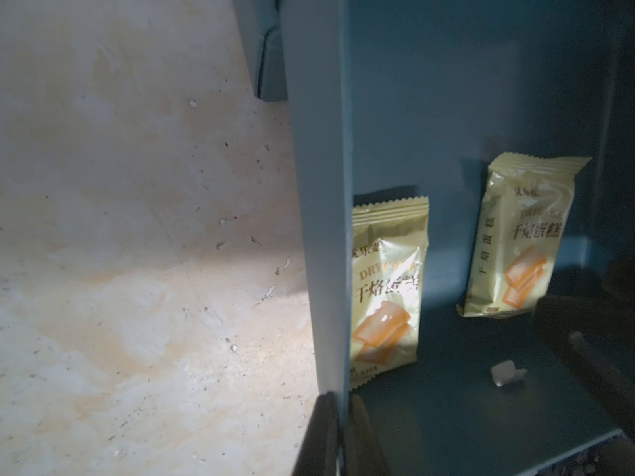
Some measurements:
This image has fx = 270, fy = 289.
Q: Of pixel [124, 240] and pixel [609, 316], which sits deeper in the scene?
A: pixel [124, 240]
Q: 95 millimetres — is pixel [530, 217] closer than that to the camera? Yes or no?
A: no
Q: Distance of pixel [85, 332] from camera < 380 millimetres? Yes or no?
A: yes
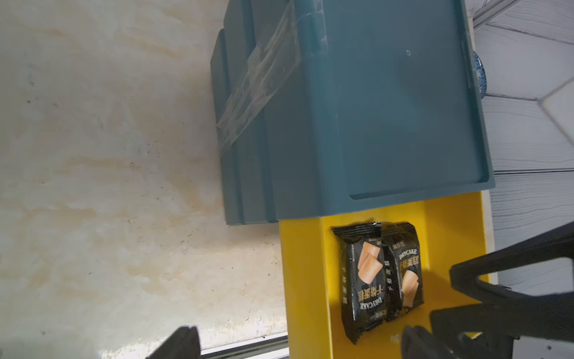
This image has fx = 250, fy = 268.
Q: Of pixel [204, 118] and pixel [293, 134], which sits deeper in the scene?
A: pixel [204, 118]
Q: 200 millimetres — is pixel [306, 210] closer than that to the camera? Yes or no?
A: yes
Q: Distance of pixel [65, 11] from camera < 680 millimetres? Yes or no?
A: yes
